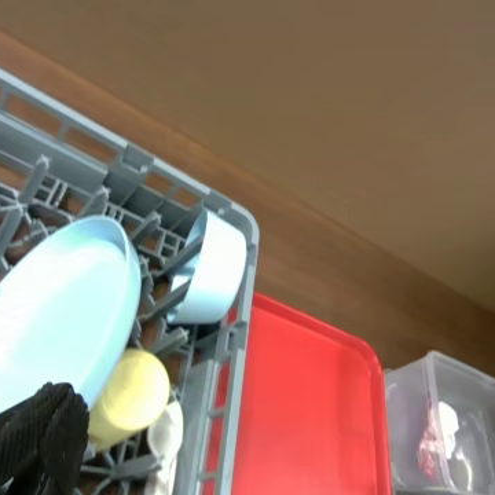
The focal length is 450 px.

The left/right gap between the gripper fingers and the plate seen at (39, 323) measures 18.7 cm left.
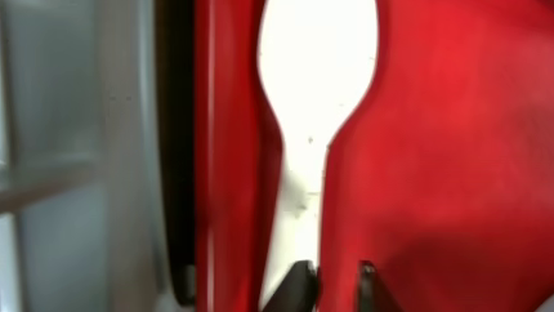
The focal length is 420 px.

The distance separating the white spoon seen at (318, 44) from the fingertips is 5.9 cm.
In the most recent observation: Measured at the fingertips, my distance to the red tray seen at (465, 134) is 6.3 cm.
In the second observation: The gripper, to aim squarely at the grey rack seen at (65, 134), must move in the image up.
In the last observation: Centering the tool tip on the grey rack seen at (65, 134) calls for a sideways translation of 4.8 cm left.
